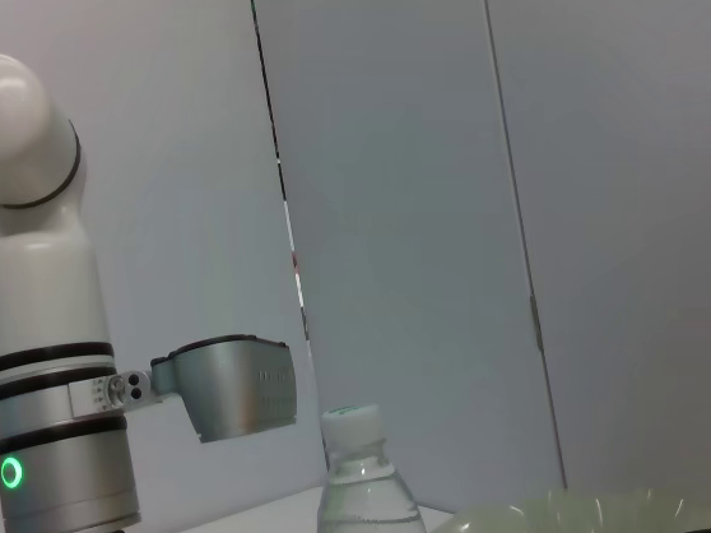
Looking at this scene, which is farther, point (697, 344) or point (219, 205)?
point (219, 205)

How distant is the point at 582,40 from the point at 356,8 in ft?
0.968

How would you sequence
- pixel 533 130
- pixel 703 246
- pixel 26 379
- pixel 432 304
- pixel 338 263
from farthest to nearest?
pixel 338 263
pixel 432 304
pixel 533 130
pixel 703 246
pixel 26 379

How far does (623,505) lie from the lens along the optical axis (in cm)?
58.0

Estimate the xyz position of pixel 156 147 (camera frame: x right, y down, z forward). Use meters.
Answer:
(-0.232, -0.139, 0.903)

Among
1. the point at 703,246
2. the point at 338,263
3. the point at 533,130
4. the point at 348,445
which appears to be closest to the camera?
the point at 348,445

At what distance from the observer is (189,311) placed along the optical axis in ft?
2.985

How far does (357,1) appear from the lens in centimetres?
79.1

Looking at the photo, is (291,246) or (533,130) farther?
(291,246)

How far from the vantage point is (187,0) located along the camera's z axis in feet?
3.063

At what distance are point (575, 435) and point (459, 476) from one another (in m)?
0.170

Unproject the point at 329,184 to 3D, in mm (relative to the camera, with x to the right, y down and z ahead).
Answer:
(-30, -95, 889)

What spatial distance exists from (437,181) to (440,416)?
0.237 meters

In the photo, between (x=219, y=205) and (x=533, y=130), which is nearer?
(x=533, y=130)

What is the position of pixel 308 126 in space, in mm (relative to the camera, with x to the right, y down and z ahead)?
(-54, -163, 904)

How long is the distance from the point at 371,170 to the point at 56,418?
531 mm

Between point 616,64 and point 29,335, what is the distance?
16.75 inches

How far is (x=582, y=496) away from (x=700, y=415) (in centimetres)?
11.7

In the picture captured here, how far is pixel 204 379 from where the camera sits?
33.3cm

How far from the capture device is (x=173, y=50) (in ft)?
3.020

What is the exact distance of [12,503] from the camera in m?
0.329

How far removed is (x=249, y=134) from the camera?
963 mm

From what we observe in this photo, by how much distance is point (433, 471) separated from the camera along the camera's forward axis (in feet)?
2.636
